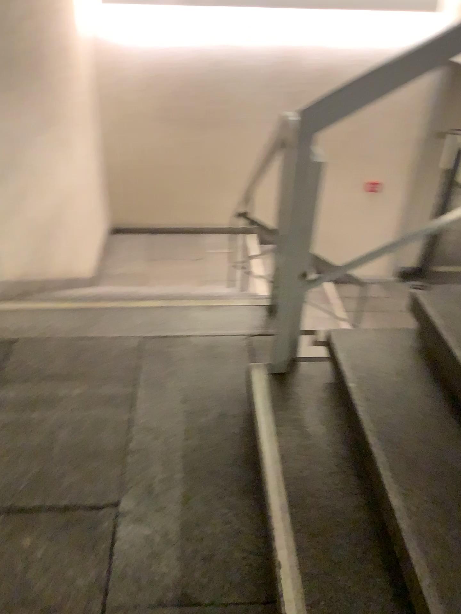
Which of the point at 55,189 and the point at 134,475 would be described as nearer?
the point at 134,475

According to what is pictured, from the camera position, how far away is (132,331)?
2.37 m

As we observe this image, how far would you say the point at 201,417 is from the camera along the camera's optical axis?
1.92m

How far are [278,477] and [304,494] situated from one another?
9cm

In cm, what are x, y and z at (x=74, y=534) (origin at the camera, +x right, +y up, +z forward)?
(-46, -70, 152)

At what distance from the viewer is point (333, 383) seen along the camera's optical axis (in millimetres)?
1833

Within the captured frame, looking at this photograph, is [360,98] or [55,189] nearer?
[360,98]

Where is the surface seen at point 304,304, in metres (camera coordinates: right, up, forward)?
(0.27, -0.02, 1.83)

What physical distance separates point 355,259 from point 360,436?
0.57 metres

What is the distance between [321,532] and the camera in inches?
53.7

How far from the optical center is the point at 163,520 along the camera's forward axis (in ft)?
5.12

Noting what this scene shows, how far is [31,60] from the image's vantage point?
10.4ft

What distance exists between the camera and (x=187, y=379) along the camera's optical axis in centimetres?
210

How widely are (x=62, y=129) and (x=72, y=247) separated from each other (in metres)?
0.88

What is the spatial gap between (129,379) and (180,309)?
538 mm

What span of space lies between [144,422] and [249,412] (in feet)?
1.30

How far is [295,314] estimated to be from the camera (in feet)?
6.12

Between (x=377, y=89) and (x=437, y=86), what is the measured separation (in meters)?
0.16

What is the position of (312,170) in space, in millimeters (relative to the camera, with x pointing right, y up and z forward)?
(241, 380, 1477)

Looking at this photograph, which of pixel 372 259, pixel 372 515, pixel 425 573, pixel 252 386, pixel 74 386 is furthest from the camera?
pixel 74 386

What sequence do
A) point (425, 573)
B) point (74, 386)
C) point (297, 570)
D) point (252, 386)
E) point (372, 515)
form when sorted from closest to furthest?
point (425, 573) < point (297, 570) < point (372, 515) < point (252, 386) < point (74, 386)

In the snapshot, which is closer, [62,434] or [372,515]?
[372,515]

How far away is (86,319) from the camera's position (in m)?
2.43
